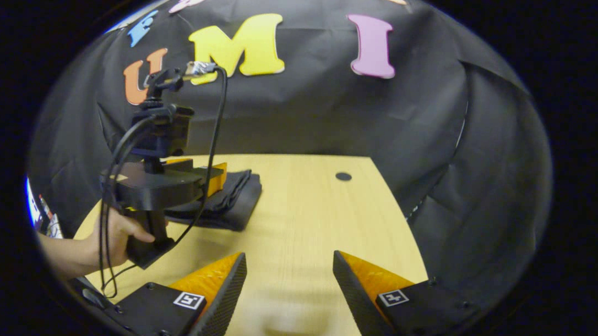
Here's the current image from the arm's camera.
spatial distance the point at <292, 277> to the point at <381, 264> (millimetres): 192
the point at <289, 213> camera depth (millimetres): 429
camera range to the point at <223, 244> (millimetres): 331
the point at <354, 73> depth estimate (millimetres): 495
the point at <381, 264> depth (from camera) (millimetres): 292
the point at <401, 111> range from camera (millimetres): 550
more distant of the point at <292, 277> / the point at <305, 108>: point at <305, 108>
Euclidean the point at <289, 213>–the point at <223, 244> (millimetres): 186
